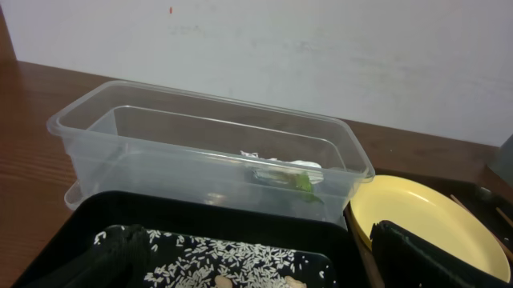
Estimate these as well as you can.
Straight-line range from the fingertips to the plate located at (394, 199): thirty-six centimetres.
